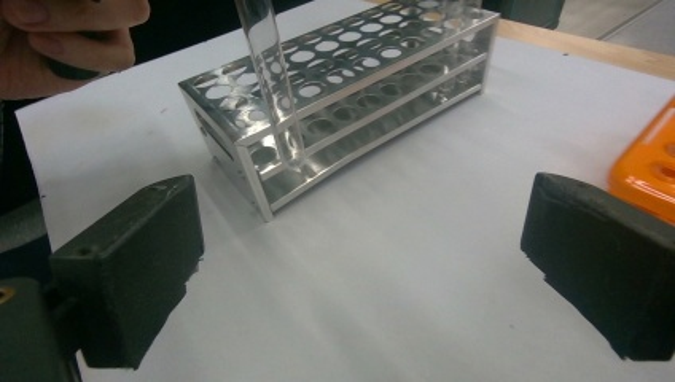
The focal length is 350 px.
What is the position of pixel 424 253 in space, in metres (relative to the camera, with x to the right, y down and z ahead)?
(0.055, 0.039, 0.216)

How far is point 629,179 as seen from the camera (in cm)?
18.0

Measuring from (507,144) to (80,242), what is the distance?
0.29m

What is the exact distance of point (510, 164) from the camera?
0.26 m

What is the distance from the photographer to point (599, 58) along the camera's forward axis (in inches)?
15.70

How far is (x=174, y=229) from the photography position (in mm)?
76

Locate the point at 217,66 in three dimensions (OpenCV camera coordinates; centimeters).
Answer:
(-15.5, -16.2, 44.8)

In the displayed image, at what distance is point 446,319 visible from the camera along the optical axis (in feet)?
0.61

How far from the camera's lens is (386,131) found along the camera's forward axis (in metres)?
0.28

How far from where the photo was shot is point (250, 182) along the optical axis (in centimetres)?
22.0

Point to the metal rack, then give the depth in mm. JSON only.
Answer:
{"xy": [343, 72], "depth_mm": 240}

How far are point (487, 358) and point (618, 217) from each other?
5.21 inches

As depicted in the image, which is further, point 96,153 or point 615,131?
point 96,153

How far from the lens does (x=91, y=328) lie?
60 mm

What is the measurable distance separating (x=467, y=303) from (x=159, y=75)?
44.8 centimetres

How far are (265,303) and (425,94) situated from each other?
8.25 inches

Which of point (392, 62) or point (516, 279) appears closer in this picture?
point (516, 279)

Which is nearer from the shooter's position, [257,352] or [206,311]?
[257,352]
